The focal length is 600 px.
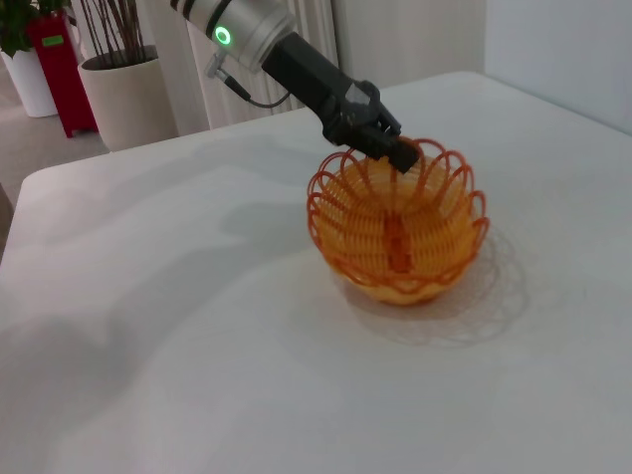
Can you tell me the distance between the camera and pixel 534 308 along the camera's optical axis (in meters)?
0.39

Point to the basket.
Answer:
[396, 238]

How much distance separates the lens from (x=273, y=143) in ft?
2.34

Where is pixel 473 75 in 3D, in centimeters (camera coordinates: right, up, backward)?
(21.6, 22.3, -83.2)

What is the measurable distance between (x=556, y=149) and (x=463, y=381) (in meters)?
0.34

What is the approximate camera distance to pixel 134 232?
56.5 centimetres

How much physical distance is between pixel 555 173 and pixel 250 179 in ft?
0.98

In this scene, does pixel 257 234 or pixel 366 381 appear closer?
pixel 366 381

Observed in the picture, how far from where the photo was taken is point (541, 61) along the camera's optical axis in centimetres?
70.8

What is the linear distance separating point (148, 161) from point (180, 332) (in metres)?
0.35

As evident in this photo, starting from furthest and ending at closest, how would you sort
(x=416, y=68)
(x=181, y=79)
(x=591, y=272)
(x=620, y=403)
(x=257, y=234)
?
(x=181, y=79)
(x=416, y=68)
(x=257, y=234)
(x=591, y=272)
(x=620, y=403)

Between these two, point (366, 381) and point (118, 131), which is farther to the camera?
point (118, 131)

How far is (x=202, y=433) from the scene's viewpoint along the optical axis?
34.1cm

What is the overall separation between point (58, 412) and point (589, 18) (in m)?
0.60

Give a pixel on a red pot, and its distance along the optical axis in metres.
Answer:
(53, 68), 2.405 metres

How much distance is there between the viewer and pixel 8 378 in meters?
0.41

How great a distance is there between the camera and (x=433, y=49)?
4.351 ft

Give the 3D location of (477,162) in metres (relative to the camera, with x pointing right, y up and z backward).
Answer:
(0.158, 0.073, -0.592)

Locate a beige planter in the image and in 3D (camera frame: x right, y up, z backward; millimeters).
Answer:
(128, 98), at (-590, 439, -1924)

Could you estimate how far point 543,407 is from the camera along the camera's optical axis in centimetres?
32.3
